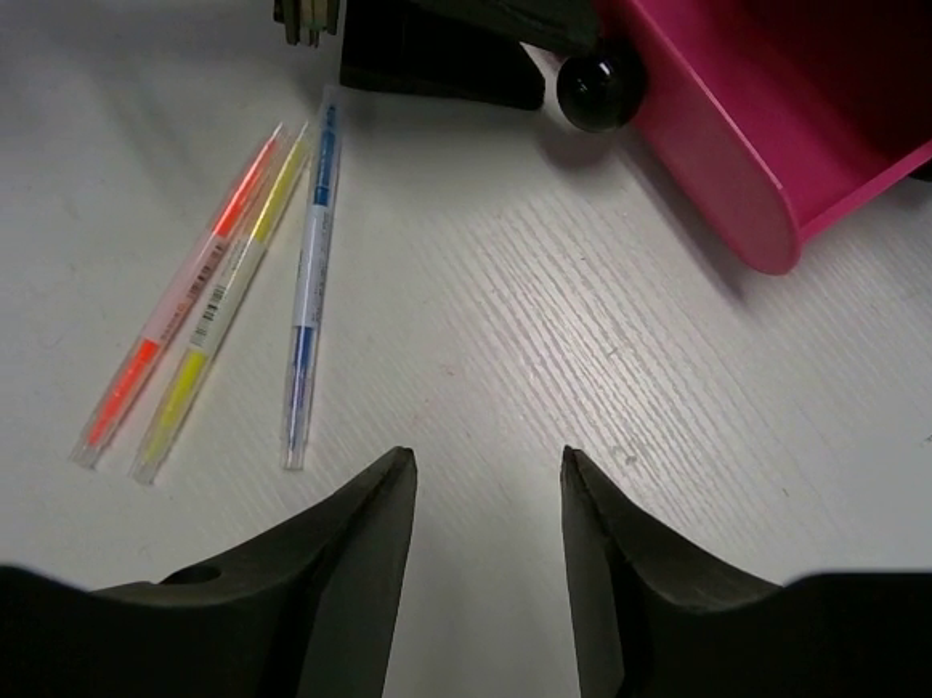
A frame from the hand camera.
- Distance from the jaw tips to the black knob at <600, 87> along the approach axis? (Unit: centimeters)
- Approx. 13.0 cm.
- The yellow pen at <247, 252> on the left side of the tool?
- yes
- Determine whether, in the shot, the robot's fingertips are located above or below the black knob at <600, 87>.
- In the shot, the robot's fingertips are below the black knob at <600, 87>.
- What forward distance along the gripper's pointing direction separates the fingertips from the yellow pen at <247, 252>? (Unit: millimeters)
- That'd be 118 mm.
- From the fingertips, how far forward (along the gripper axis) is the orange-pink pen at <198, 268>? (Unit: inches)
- 4.4 in.
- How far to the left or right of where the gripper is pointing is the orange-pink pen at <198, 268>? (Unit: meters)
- Best guess: 0.120 m to the left.
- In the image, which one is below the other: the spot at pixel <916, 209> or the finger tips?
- In the image, the finger tips are below the spot at pixel <916, 209>.
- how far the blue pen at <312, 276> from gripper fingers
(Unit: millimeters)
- It's 136 mm.
